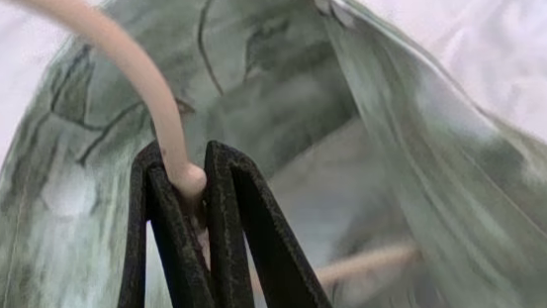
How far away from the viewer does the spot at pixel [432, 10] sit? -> about 60.1 centimetres
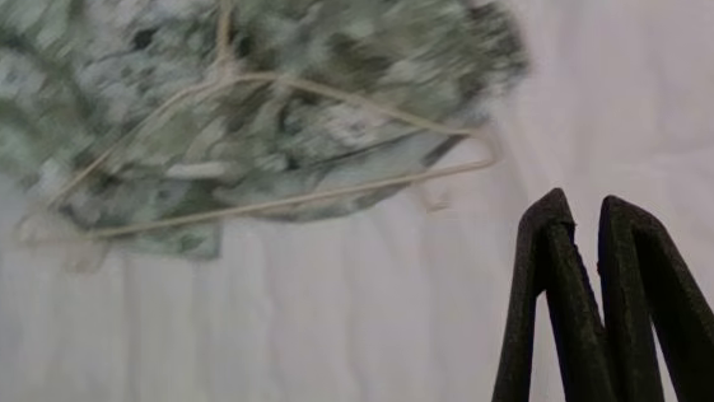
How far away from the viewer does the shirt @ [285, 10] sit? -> about 66.2 centimetres
